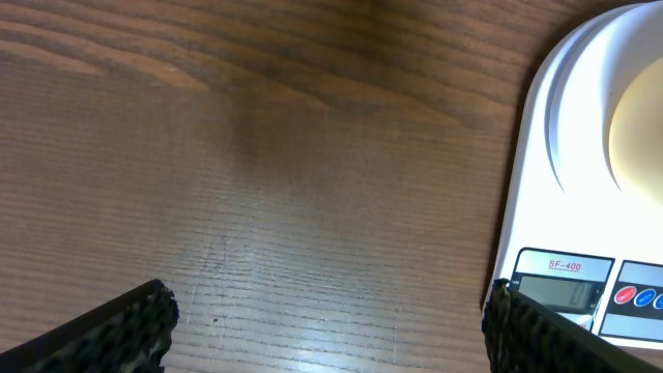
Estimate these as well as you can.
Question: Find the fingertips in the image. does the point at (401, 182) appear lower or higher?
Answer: higher

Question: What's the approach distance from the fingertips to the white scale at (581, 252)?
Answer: 10.3 cm

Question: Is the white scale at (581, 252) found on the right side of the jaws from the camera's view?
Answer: yes

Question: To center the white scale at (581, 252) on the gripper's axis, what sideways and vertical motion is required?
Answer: 15.9 cm right / 5.9 cm down

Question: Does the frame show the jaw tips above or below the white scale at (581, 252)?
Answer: below

